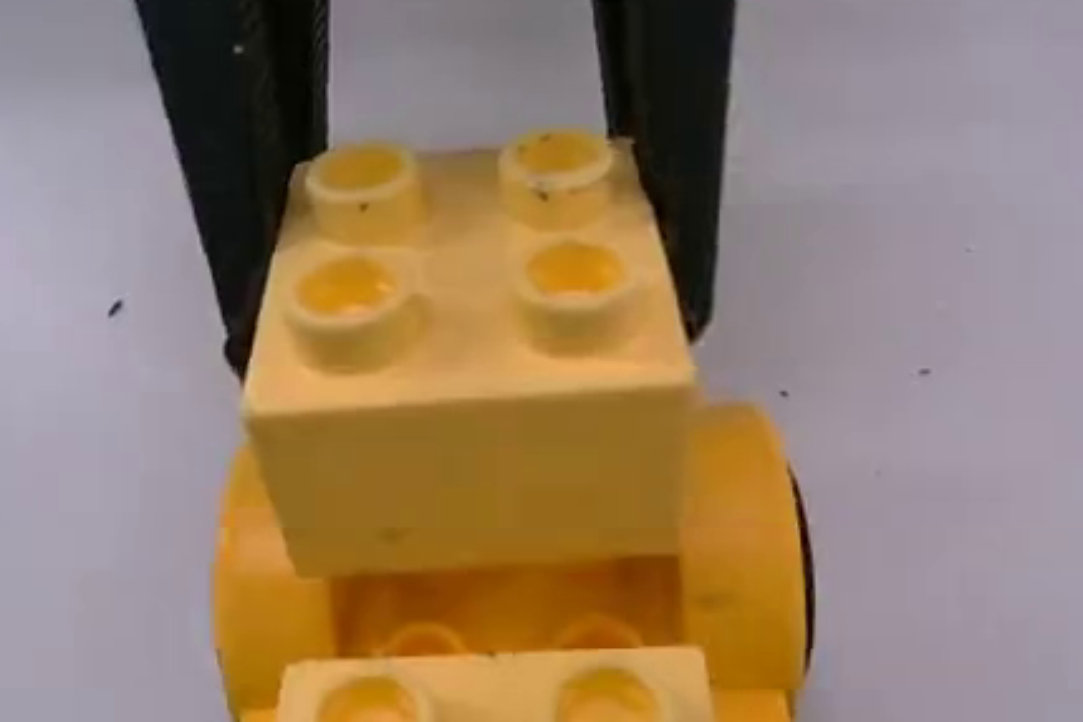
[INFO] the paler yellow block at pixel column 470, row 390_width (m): 0.03
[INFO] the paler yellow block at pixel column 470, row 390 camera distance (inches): 3
